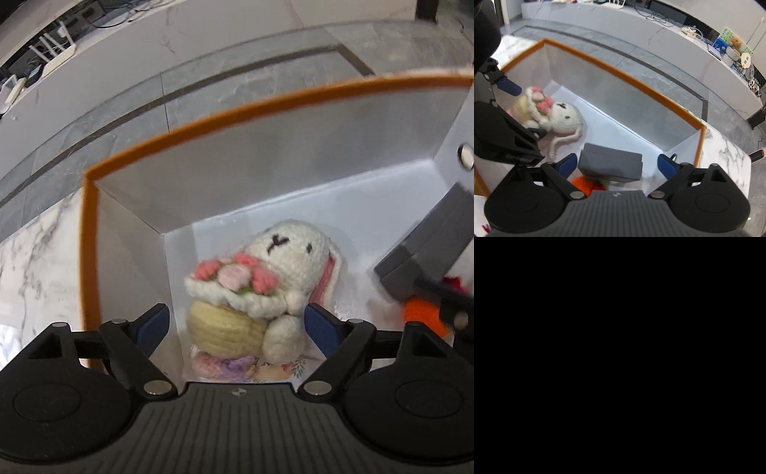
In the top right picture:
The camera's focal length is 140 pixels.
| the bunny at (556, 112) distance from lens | 0.193 metres. |
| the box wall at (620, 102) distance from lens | 0.224 metres. |
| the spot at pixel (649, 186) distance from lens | 0.222 metres. |
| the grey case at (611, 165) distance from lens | 0.159 metres. |
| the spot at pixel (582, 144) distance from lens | 0.235 metres. |
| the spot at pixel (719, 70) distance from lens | 0.878 metres. |
